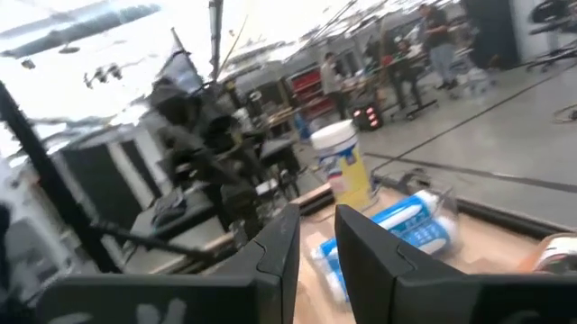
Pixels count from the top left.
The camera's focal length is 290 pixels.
more distant of point [219, 251] / point [257, 271]: Point [219, 251].
line length point [366, 180] to point [70, 33]: 4.46 m.
farther from camera (point [270, 29] vs point [70, 33]): Point [270, 29].
point [251, 74] depth (from camera): 4.93 m.
camera-to-point [434, 32] distance: 4.21 m.
